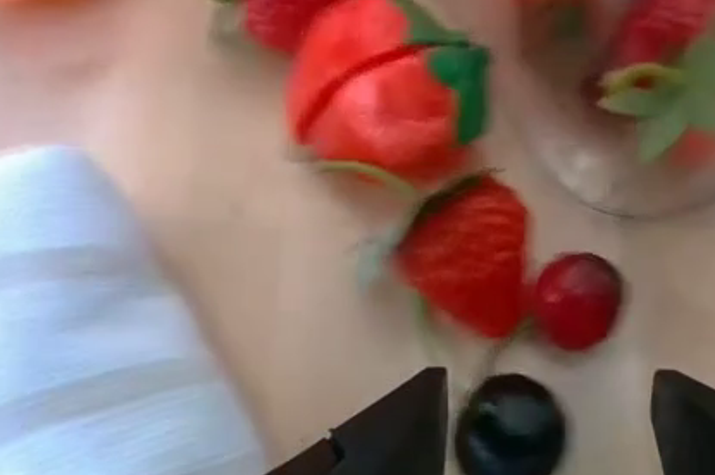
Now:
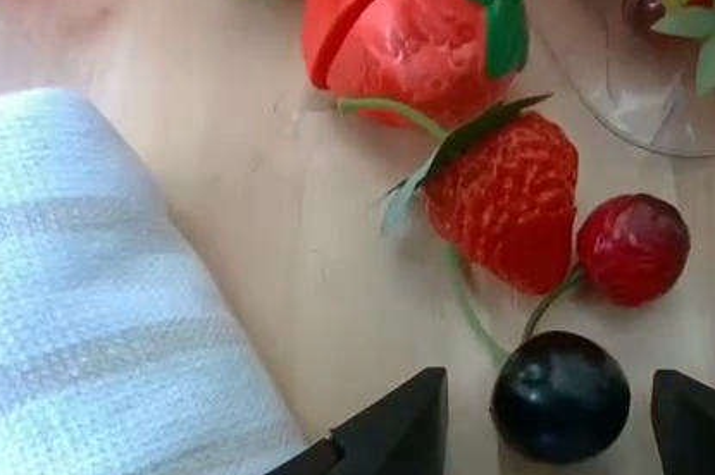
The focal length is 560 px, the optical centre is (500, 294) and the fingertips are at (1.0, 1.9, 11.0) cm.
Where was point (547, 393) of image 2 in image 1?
[499, 429]
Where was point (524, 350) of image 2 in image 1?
[481, 389]
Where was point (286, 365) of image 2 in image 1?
[260, 398]
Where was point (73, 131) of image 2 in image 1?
[73, 187]
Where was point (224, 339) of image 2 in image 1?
[205, 377]
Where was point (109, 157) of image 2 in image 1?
[106, 211]
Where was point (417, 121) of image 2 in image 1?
[390, 182]
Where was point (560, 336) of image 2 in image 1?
[512, 378]
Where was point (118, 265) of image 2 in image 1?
[111, 310]
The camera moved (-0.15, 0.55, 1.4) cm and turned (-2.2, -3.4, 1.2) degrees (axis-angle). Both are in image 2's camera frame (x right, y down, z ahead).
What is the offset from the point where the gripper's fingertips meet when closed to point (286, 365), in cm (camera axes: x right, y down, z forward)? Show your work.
Match in image 1: (260, 398)
Lens distortion: small
Corrected for the turn = (260, 398) rotated by (2.2, 3.4, -1.2) degrees = (302, 378)
Disparity in x = 302 - 286 = 16 px
Pixels from centre = 302 - 500 = -198 px
Depth = (focal length * move right - pixels from centre * move ahead) / disparity = (560 * (-0.15) - (-198) * 1.4) / 16 = (-84 - (-277.2)) / 16 = 193.2 / 16 = 12.1 cm
Right of the camera = (x - centre x) * depth / focal length = (286 - 500) * 12.1 / 560 = -4.6 cm
Down from the camera = (y - centre y) * depth / focal length = (365 - 294) * 12.1 / 560 = 1.5 cm
Offset = (right, down, depth) - fingertips = (-4.6, 1.5, 12.1) - (1.0, 1.9, 11.0) = (-5.6, -0.4, 1.1) cm
Between the fingers? no
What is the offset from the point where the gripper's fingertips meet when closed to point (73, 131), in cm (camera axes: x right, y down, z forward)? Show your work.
Match in image 1: (73, 187)
Lens distortion: small
Corrected for the turn = (73, 187) rotated by (2.2, 3.4, -1.2) degrees = (118, 178)
Disparity in y = 178 - 131 = 47 px
Pixels from centre = 178 - 294 = -116 px
Depth = (focal length * move down - pixels from centre * move ahead) / disparity = (560 * 0.55 - (-116) * 1.4) / 47 = (308 - (-162.4)) / 47 = 470.4 / 47 = 10.0 cm
Right of the camera ≈ -7.8 cm
Down from the camera ≈ -3.0 cm
Offset = (right, down, depth) - fingertips = (-7.8, -3.0, 10.0) - (1.0, 1.9, 11.0) = (-8.8, -4.9, -1.0) cm
Between the fingers? no
